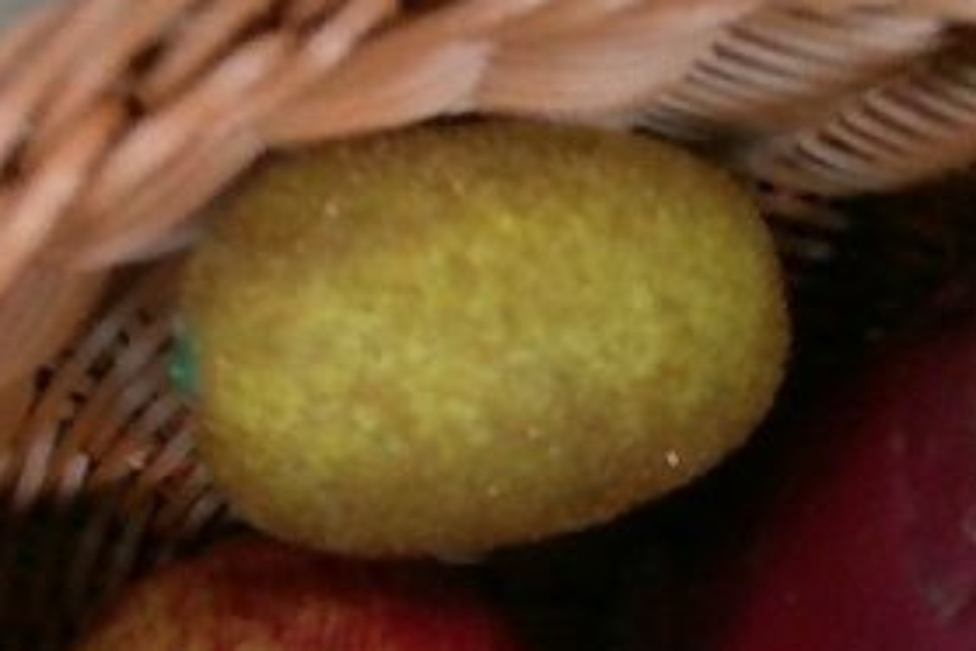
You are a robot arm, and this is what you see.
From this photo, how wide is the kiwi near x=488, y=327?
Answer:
4 cm
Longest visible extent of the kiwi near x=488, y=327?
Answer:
6 cm
